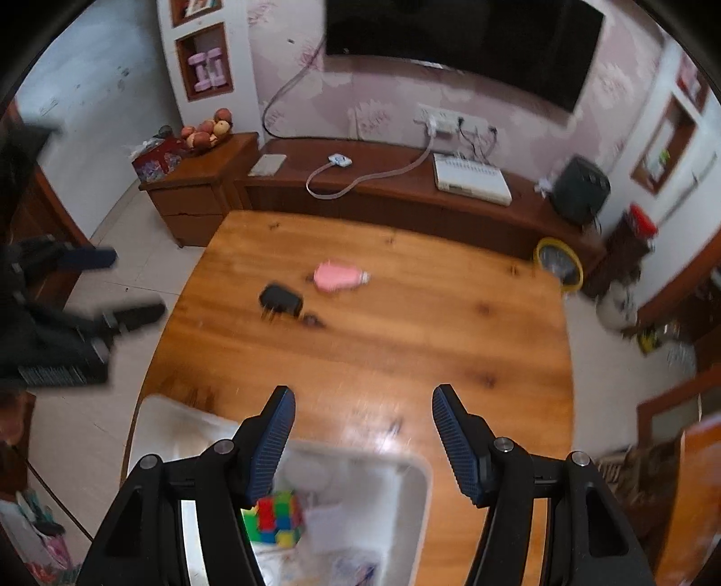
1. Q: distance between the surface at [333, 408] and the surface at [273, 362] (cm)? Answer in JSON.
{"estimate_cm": 9.7}
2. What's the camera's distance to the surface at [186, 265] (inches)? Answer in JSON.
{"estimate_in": 47.2}
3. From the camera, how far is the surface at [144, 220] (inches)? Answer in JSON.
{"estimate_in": 53.8}
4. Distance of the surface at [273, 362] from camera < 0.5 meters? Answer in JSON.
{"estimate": true}
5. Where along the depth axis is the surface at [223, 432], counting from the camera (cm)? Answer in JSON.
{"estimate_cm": 28.9}
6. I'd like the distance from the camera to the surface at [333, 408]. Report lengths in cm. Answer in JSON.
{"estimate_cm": 31.9}
